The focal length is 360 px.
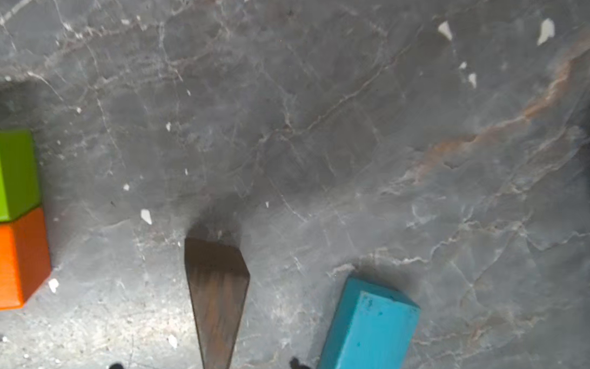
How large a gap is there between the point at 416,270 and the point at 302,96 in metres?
0.096

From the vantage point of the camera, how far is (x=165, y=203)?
0.152 meters

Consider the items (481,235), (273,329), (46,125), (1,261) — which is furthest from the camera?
(481,235)

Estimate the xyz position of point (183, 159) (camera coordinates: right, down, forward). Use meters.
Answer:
(-0.049, -0.010, 0.151)

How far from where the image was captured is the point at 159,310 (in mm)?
158

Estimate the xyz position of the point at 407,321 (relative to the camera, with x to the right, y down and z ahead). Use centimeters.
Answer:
(4.6, 5.6, 17.6)

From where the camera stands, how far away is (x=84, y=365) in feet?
0.497

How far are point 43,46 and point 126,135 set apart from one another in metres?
0.047

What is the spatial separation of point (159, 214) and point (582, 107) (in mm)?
202

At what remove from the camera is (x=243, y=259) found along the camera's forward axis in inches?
5.95

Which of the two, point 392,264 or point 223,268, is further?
point 392,264

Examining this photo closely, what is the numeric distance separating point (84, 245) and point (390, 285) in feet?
0.471

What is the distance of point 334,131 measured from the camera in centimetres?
16.9

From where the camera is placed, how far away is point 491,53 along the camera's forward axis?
0.185 metres

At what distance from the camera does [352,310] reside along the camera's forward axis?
0.561ft

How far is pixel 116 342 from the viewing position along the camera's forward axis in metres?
0.154

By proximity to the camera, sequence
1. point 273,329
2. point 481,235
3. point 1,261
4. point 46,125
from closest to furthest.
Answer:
point 1,261 < point 46,125 < point 273,329 < point 481,235

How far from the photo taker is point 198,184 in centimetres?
15.5

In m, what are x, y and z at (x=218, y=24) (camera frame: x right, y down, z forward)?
(-0.033, -0.063, 0.148)

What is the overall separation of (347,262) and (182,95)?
0.343 feet

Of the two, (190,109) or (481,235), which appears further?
(481,235)

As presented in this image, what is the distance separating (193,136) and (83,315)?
0.296 ft

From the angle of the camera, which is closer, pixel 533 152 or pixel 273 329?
pixel 273 329
